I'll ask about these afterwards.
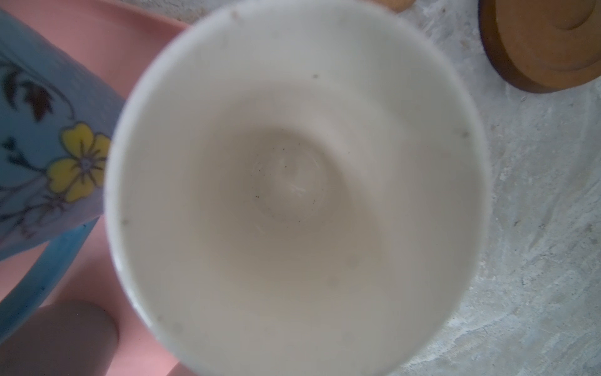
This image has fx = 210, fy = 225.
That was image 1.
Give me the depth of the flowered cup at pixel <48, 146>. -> Roughly 2.3 in
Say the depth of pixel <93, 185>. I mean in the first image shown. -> Roughly 3.0 in
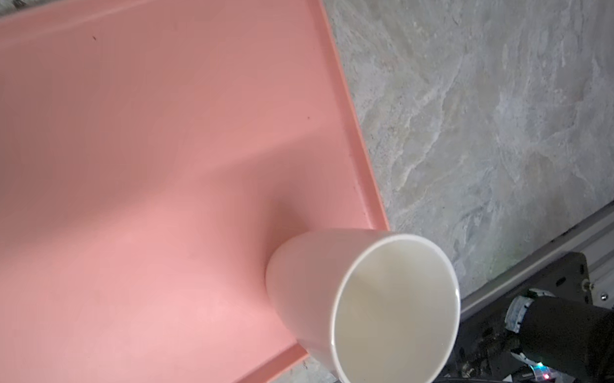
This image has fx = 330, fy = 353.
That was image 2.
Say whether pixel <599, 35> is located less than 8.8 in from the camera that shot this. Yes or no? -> No
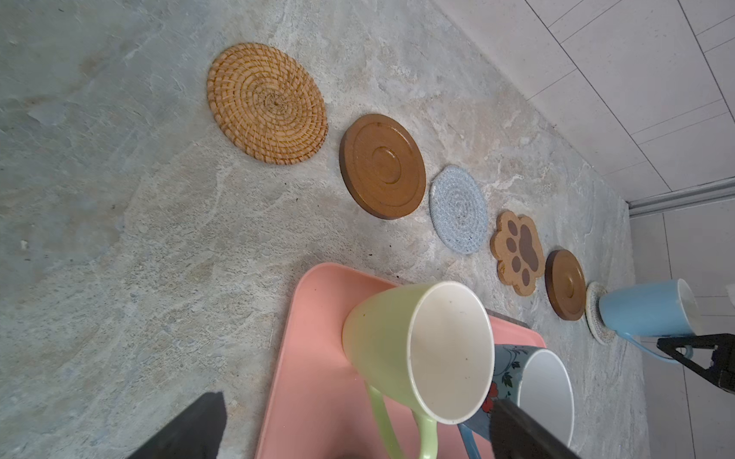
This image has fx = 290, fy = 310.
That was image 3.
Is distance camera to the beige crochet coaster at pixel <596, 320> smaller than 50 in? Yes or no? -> Yes
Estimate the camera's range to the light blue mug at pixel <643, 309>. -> Roughly 19.4 in
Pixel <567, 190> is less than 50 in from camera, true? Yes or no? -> Yes
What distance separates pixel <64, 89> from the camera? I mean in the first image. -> Roughly 2.6 in
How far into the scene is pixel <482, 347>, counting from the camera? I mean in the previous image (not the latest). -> Roughly 14.5 in
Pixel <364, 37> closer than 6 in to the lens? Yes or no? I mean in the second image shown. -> No
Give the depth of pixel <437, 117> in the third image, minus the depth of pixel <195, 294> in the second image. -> 6.8 in
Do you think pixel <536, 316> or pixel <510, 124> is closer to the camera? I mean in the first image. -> Pixel <510, 124>
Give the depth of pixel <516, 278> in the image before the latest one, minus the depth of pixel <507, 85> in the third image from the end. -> 10.1 in
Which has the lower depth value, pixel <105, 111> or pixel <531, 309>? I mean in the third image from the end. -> Pixel <105, 111>
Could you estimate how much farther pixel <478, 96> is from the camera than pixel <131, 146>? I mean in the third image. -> Roughly 10.4 in
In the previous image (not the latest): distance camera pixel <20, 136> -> Roughly 6.8 in
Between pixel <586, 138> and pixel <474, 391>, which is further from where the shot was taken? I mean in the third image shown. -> Pixel <586, 138>
